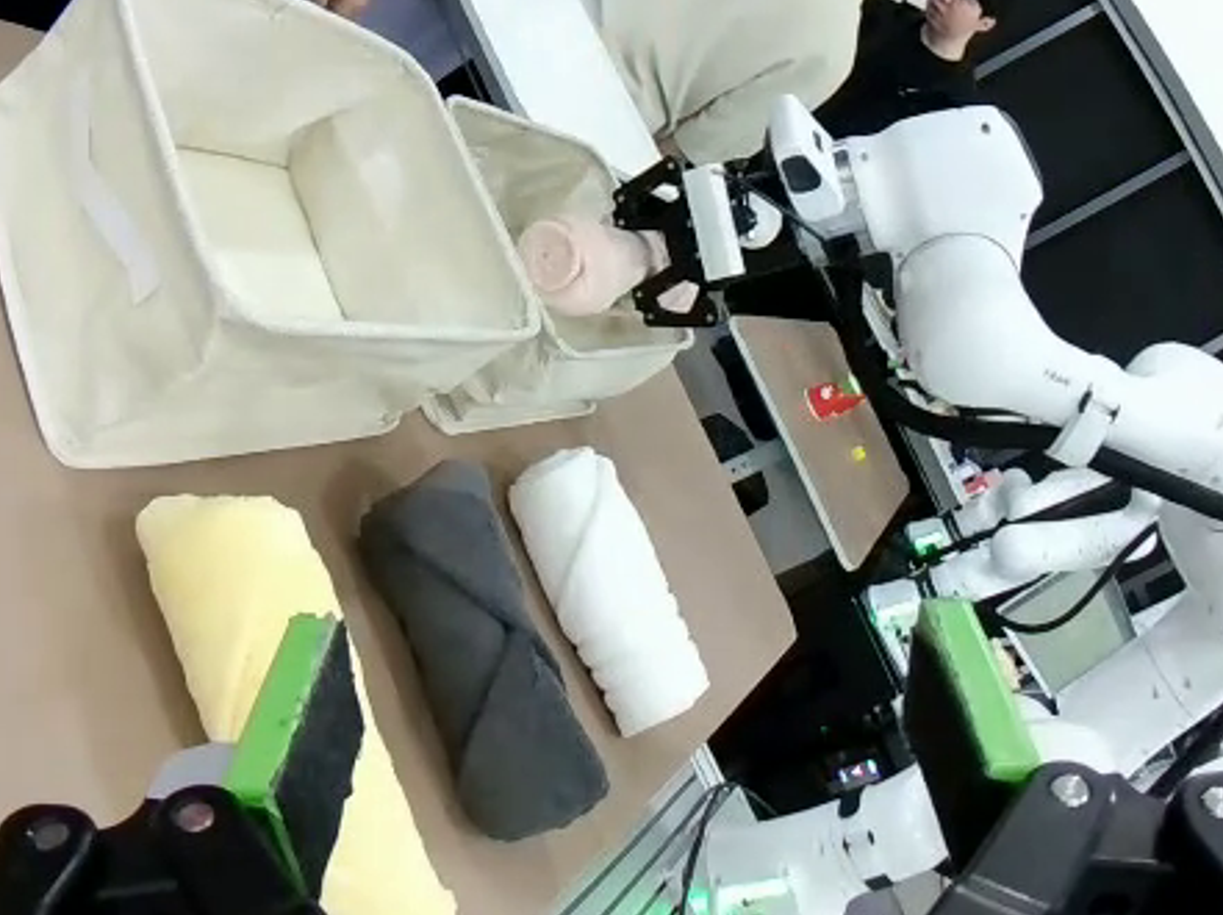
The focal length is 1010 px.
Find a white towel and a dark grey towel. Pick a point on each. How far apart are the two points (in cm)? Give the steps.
White towel: pixel (608, 583), depth ≈ 69.0 cm
Dark grey towel: pixel (475, 630), depth ≈ 52.4 cm
Offset across the image ≈ 7.1 cm
Depth offset = 69.0 - 52.4 = 16.6 cm
Total distance = √(offset across the image² + depth offset²) = √(7.1² + 16.6²) = 18.1 cm
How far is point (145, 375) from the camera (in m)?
0.40
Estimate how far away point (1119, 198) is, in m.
4.01
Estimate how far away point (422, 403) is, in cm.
69.7
